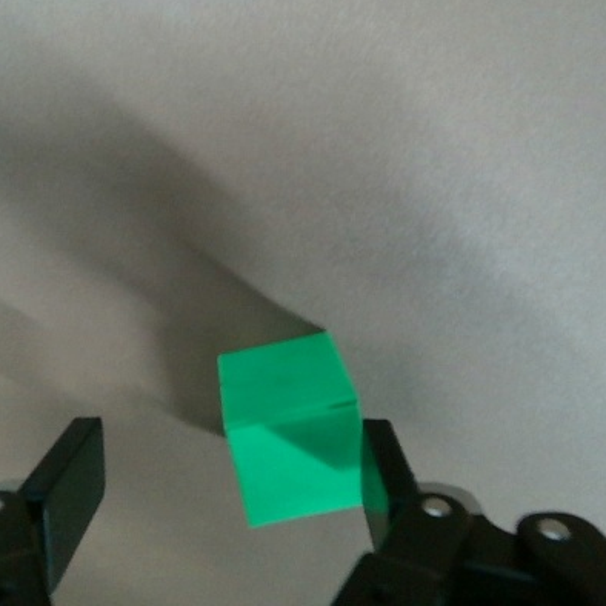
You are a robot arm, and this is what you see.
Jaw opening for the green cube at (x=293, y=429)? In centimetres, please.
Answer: 3.2 cm or so.
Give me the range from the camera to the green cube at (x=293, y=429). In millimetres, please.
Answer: About 138 mm.
